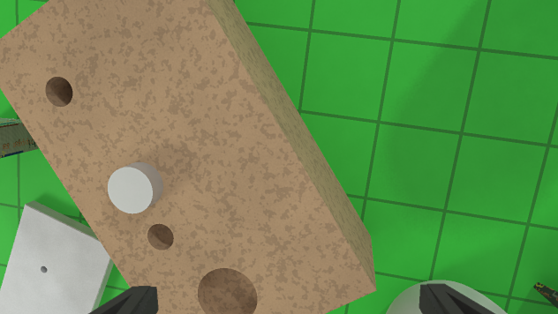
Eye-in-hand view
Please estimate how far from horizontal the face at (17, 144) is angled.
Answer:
90°
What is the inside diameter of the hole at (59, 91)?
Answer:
1.4 centimeters
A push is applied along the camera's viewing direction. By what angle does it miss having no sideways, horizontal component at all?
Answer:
15°
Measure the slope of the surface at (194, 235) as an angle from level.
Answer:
0°
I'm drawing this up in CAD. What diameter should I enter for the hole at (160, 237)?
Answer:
1.4 centimeters
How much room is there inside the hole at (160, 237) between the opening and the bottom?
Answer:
1.0 centimeters
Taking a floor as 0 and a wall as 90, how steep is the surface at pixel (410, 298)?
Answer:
79°
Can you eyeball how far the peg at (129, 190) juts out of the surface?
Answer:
1.1 centimeters
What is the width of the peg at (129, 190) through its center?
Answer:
2.2 centimeters
